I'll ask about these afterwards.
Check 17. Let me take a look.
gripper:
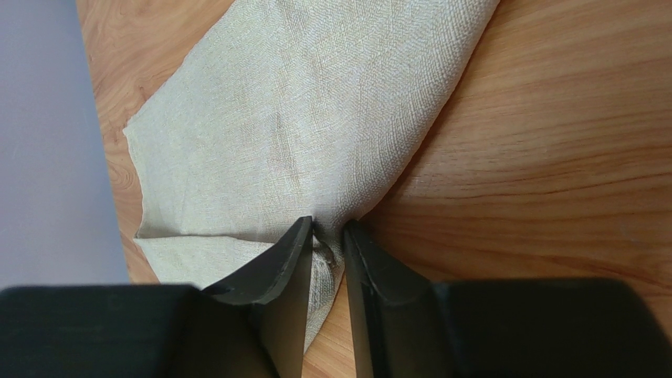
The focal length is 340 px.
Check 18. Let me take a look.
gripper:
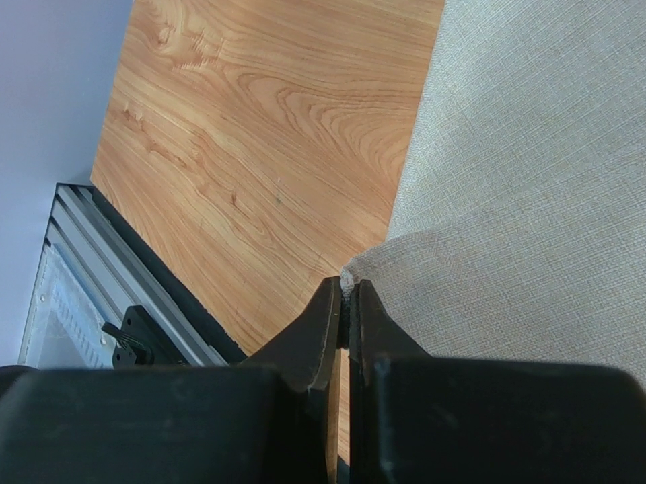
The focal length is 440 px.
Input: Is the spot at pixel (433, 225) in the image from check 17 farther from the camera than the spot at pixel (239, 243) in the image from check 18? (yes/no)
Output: No.
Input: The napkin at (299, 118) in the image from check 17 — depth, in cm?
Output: 16.1 cm.
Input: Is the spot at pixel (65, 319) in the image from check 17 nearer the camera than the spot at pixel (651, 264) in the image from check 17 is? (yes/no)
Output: Yes.
